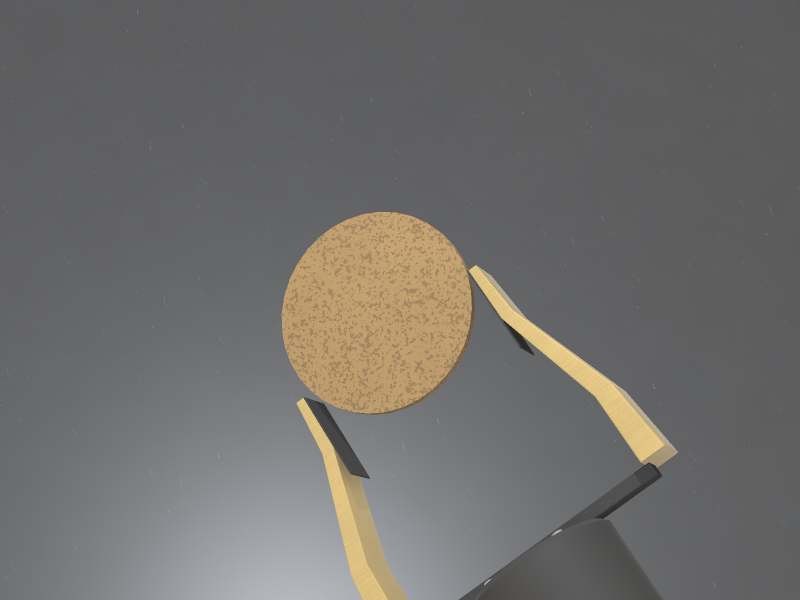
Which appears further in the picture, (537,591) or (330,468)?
(330,468)

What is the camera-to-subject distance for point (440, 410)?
1.554m

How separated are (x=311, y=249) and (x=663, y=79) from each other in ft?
3.837

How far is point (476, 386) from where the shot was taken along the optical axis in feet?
5.148

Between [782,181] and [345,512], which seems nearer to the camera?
[345,512]

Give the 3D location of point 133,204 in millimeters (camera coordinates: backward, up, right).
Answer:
(-1721, 105, -293)

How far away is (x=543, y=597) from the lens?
23.84 inches

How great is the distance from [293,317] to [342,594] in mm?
783

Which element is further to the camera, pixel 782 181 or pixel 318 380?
pixel 782 181

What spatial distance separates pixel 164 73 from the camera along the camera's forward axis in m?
1.834

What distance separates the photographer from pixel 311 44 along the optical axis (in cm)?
185.4

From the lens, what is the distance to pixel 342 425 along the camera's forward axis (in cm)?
154.8

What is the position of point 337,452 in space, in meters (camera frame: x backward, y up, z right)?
(-0.675, -0.066, -0.027)

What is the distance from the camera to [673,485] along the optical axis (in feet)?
4.911

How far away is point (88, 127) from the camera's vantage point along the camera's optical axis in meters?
1.789

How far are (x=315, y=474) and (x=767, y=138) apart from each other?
644mm

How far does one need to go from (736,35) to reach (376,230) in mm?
1243
